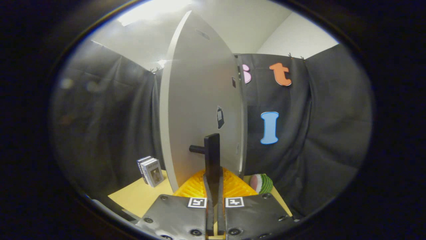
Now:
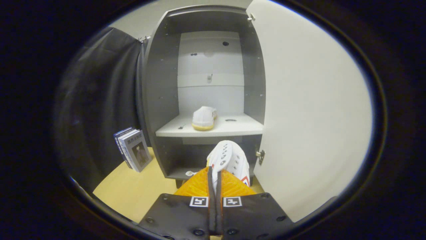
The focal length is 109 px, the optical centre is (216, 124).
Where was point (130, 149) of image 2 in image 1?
[149, 172]
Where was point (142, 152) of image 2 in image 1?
[158, 174]
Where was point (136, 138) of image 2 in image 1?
[154, 165]
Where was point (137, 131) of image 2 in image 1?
[155, 160]
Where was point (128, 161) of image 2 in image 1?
[146, 179]
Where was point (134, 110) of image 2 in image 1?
[151, 139]
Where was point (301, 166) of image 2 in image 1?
hidden
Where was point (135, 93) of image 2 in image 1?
[152, 125]
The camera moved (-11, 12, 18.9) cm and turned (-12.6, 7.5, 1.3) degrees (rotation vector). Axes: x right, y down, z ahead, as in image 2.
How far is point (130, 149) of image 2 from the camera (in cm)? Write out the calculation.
Match in image 1: (149, 172)
Lens distortion: too large to triangulate
Depth ≈ 40.6 cm
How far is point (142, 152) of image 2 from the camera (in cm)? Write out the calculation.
Match in image 1: (158, 174)
Lens distortion: too large to triangulate
Depth ≈ 50.5 cm
